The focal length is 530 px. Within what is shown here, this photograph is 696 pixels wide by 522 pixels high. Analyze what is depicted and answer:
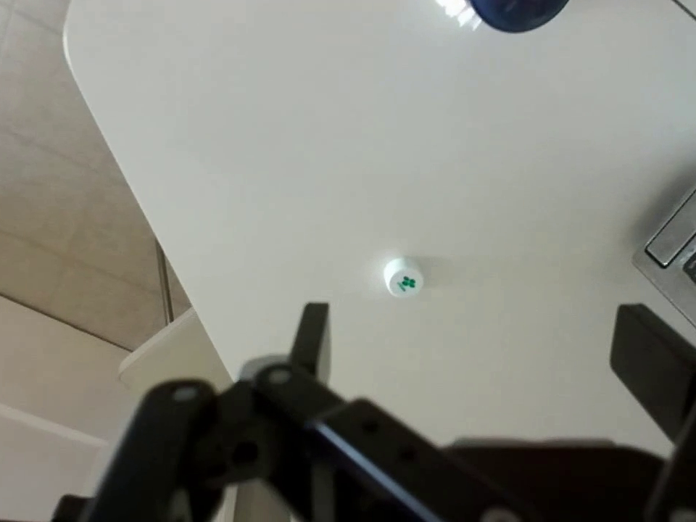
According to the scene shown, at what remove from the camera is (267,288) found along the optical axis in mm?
427

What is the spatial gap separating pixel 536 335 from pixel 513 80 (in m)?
0.231

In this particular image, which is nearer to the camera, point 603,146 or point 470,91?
point 470,91

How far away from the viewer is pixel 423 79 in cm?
35.0

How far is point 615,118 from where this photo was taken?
1.217 feet

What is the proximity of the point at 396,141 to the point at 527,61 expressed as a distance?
101mm

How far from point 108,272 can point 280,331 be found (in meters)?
0.937

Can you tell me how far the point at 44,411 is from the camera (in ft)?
3.556

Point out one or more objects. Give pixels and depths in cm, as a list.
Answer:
- white cap [404,278]: 42.0 cm

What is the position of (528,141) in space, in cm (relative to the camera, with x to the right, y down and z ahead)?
(13.0, -8.6, 37.7)

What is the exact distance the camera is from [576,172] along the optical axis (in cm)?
39.1

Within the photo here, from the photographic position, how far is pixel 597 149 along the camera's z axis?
383mm

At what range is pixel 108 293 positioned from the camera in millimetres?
1272

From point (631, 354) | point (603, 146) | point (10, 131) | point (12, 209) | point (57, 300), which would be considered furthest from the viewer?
point (57, 300)

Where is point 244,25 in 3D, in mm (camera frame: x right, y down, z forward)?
(-63, -144, 329)

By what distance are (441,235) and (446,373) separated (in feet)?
0.483

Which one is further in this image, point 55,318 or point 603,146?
point 55,318

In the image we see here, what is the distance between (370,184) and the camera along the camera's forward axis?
387 mm
